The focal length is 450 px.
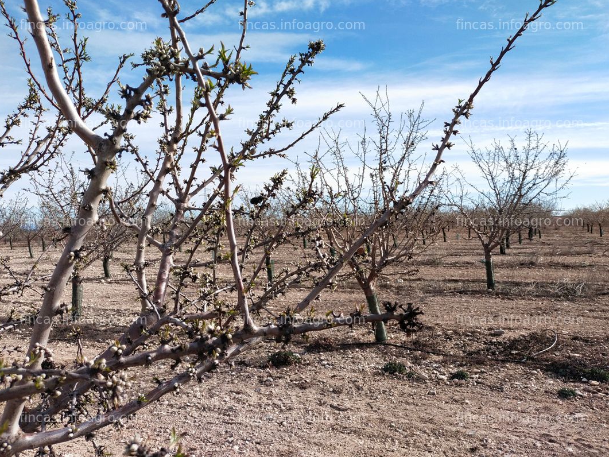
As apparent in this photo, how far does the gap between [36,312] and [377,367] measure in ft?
20.6

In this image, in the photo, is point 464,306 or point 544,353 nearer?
point 544,353

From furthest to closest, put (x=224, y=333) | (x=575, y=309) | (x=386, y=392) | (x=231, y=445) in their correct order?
(x=575, y=309) > (x=386, y=392) > (x=231, y=445) > (x=224, y=333)

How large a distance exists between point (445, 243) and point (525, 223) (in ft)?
45.7

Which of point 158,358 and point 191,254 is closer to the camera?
point 158,358

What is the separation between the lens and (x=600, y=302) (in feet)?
35.3

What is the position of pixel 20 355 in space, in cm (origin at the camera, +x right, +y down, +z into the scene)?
(-433, 194, 692)

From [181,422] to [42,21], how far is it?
4.64 meters

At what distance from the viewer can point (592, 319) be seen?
9.13 meters

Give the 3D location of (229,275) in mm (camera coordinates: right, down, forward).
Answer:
(-2850, 1785, 17316)

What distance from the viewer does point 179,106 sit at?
227cm

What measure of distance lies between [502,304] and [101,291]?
37.2 ft

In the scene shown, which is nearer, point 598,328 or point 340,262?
point 340,262

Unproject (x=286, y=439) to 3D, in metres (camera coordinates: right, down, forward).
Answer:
(-0.19, 2.17, 4.67)

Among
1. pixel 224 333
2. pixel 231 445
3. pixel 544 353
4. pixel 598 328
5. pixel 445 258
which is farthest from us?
pixel 445 258

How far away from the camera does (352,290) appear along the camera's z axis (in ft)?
41.9

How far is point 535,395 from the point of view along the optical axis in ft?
18.8

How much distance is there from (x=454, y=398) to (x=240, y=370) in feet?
9.96

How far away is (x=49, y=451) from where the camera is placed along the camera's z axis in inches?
105

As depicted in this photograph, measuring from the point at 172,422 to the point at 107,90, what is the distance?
3820mm

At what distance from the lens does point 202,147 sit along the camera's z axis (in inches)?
84.2

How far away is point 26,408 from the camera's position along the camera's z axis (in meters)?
2.57

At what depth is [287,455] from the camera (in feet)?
14.3
